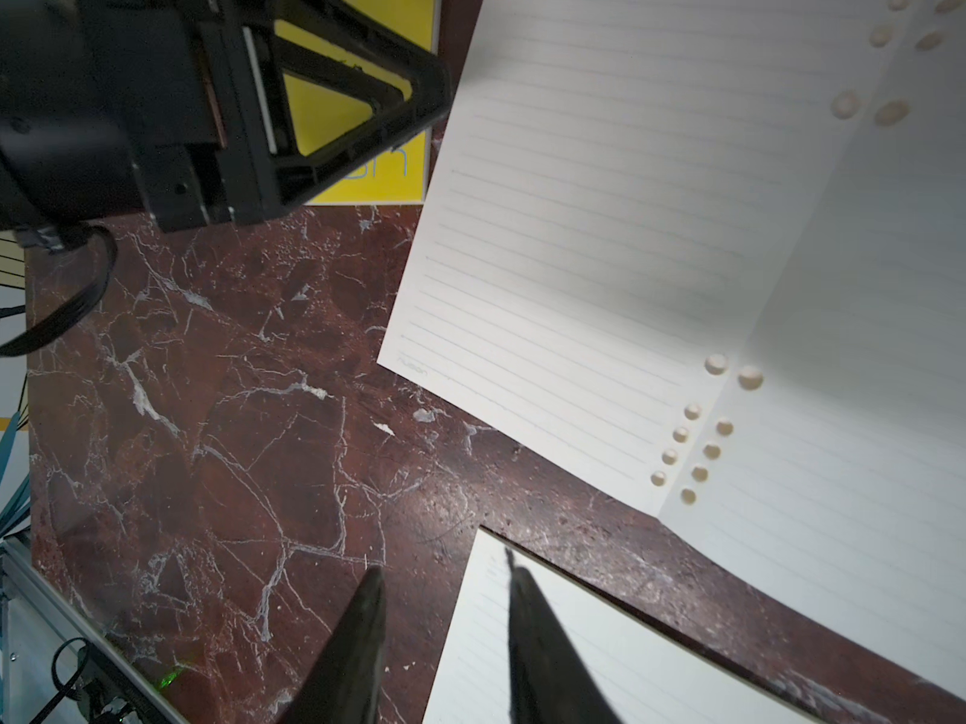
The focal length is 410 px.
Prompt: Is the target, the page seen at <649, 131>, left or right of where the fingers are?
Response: Right.

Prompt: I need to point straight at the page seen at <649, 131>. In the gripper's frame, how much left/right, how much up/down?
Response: Right: 3.1 in, up: 3.6 in.

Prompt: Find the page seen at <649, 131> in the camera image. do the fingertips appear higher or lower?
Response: Lower.

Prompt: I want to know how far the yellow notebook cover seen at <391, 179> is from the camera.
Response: 8.1 in.

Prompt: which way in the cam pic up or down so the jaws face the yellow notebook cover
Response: Up.

